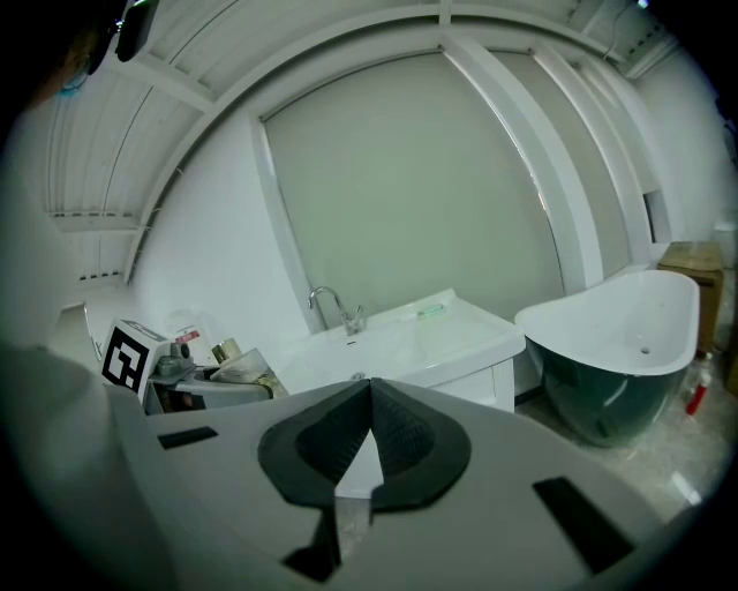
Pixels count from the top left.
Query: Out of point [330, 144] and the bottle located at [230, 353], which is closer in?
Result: the bottle located at [230, 353]
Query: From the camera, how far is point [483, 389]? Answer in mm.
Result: 329 mm
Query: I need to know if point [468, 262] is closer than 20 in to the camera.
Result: no
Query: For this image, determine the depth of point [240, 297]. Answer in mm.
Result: 1002 mm
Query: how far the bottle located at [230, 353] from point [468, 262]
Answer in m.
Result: 1.044 m
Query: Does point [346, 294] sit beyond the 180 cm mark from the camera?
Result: no
